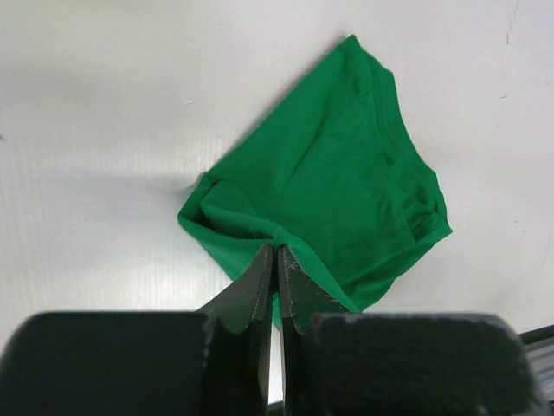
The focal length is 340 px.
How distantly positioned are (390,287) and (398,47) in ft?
0.857

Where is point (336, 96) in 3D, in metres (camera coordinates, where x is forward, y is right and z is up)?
(0.321, 0.059, 0.109)

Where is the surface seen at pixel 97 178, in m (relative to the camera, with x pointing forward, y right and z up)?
(0.264, -0.137, 0.026)

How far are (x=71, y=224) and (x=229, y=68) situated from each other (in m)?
0.179

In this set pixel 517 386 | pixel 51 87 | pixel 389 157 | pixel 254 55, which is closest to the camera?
pixel 517 386

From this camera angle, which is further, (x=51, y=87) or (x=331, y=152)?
(x=331, y=152)

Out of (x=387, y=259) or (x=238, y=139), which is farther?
(x=387, y=259)

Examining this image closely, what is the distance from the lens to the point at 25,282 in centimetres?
25.8

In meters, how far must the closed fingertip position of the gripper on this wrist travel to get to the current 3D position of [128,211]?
0.173

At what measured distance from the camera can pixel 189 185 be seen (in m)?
0.290

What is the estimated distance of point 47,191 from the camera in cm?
25.3

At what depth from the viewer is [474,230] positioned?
1.422 ft

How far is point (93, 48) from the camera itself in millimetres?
248

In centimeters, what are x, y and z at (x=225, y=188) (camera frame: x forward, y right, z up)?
(30.0, -4.3, 2.1)

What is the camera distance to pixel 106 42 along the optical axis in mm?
250

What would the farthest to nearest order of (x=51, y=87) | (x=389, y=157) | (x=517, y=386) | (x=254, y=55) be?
(x=389, y=157), (x=254, y=55), (x=51, y=87), (x=517, y=386)

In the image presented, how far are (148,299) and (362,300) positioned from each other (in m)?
0.220

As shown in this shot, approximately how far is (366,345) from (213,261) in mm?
288

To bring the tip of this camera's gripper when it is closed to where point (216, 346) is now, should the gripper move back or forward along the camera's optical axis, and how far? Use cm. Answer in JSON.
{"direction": "back", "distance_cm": 11.2}

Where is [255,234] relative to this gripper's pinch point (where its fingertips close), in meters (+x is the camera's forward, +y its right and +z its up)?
(0.148, -0.015, -0.002)

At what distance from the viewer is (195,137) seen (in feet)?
0.937

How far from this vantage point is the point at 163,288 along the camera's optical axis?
0.975 feet

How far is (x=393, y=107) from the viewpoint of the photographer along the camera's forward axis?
1.149 feet

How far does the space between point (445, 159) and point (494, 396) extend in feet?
1.358

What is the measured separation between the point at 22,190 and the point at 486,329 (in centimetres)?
29.8

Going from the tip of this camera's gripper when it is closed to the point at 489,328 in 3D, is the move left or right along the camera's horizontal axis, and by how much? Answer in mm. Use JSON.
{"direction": "right", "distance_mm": 23}

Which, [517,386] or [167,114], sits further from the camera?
[167,114]
